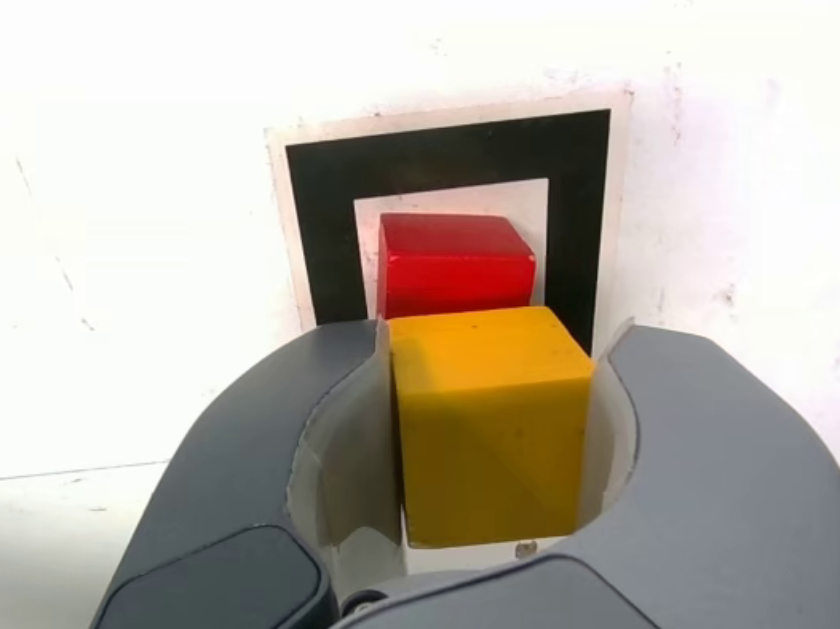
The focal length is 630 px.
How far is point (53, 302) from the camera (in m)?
0.206
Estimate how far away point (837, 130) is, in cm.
19.2
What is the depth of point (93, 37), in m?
0.168
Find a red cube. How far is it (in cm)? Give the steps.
Location: (455, 264)
Edges: (379, 265), (535, 265)
Size in pixels = 535 - 379 = 156 px
Real size: about 4.2 cm
Depth = focal length * real size / size in pixels = 630 * 4.2 / 156 = 17.0 cm
